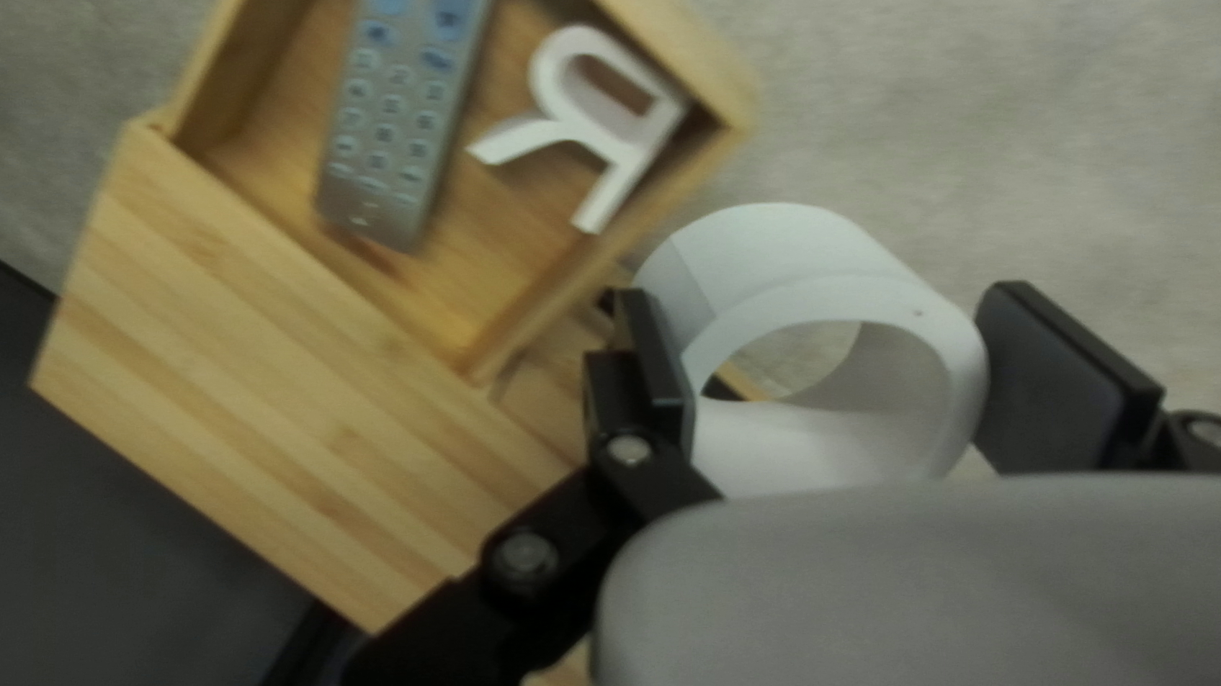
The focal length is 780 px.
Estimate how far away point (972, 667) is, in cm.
6.4
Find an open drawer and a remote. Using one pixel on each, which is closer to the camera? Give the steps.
Open drawer: pixel (683, 34), depth ≈ 25.7 cm
Remote: pixel (410, 84), depth ≈ 30.4 cm
Comparison: 25.7 < 30.4
Answer: open drawer
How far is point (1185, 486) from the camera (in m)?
0.08
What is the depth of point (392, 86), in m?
0.31
